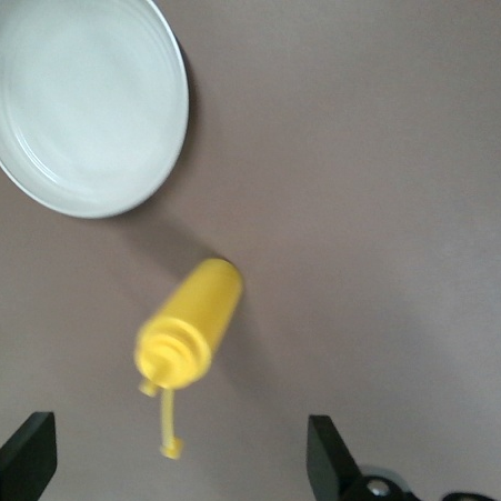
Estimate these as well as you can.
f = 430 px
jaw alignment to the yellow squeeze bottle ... Left 1 cm, then up 0 cm.
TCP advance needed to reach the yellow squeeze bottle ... 11 cm.
